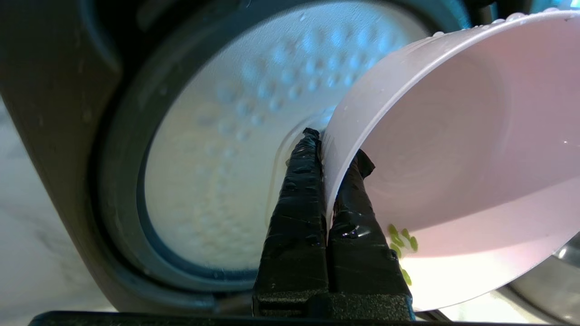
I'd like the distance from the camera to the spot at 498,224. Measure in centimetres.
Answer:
15.2 cm
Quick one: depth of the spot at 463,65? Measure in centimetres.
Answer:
12.9 cm
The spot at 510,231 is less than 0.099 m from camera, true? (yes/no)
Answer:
no
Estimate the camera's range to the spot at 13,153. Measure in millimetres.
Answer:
308 mm
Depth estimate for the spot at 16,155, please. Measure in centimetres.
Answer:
31.0 cm
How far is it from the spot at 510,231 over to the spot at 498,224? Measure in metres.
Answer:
0.006 m
